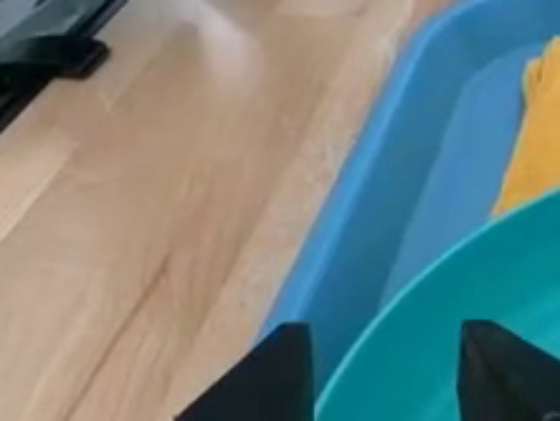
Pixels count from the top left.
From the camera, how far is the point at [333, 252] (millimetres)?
233 mm.
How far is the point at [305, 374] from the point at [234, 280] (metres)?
0.176 m.
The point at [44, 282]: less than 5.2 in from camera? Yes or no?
No.
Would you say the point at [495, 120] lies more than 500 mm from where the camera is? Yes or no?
No.
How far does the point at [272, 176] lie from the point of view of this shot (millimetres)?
301 mm.
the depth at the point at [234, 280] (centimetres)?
26.3 cm.
